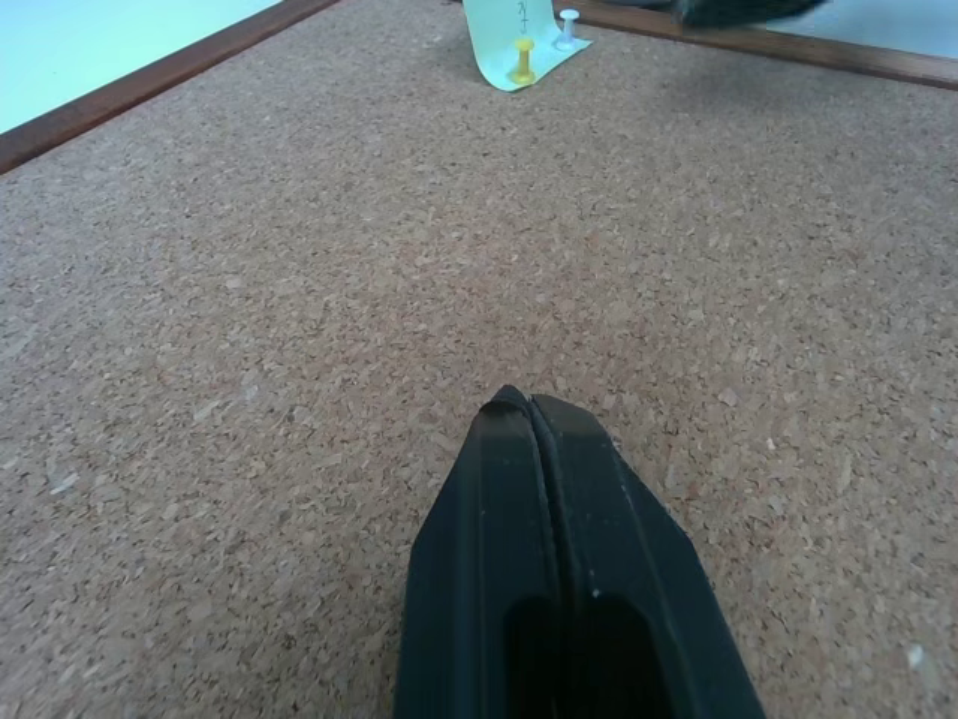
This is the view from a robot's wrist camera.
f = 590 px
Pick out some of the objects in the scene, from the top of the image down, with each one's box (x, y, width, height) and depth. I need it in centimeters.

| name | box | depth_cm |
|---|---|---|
| light green paper note | [464, 0, 126, 91] | 20.0 |
| light blue push pin | [554, 9, 25, 43] | 21.6 |
| yellow push pin | [509, 37, 27, 48] | 20.1 |

